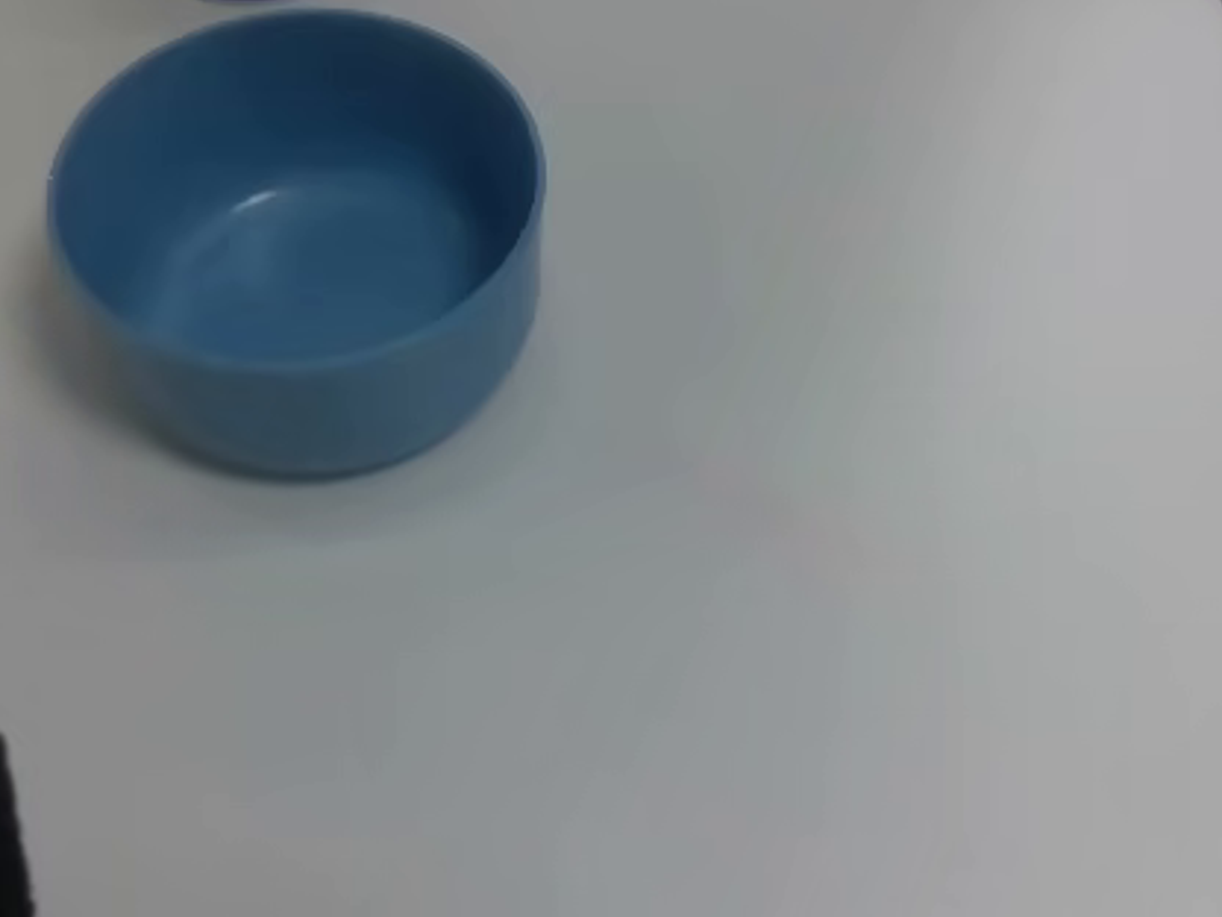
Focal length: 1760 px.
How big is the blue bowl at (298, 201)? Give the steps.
True span ≈ 11.0 cm
Edges: (54, 243), (536, 243)
Span in the image = 536 - 54 = 482 px
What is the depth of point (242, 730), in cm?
39.7
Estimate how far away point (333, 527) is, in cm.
42.9
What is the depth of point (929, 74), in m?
0.530
